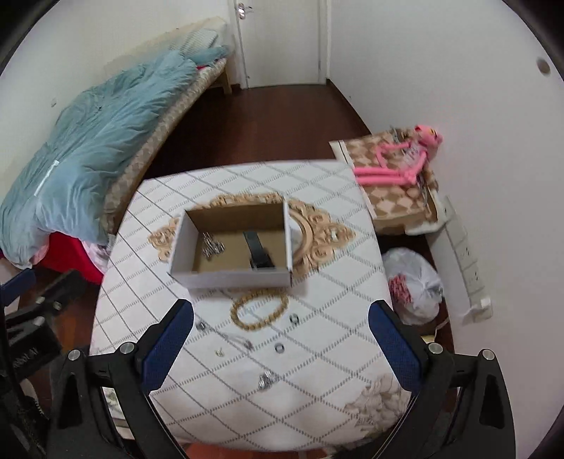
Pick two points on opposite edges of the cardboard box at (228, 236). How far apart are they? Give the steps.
Real size ≈ 13.4 cm
Endpoints: (227, 206), (231, 288)
Apparent size = √((231 − 227)² + (288 − 206)²) = 82 px
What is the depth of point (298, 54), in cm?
163.1
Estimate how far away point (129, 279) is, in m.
0.360
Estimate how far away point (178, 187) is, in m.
0.487
